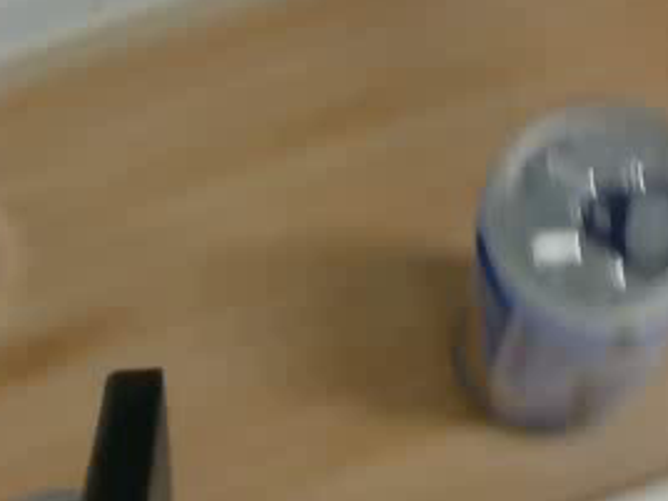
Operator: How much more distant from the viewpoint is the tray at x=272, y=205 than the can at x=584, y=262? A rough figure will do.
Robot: Roughly 0.13 m.
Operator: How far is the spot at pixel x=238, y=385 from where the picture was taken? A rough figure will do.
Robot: The depth is 0.43 m.
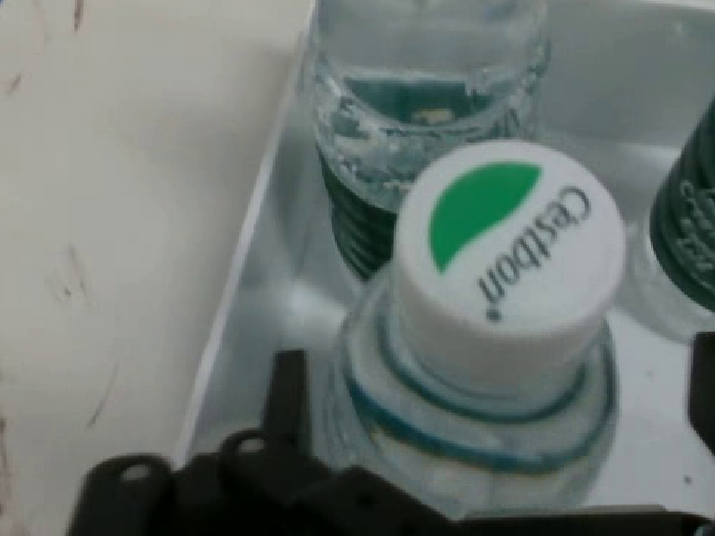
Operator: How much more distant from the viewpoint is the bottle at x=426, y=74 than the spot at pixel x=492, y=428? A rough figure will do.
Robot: Roughly 0.04 m.
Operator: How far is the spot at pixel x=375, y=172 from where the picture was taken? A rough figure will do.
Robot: The depth is 0.21 m.
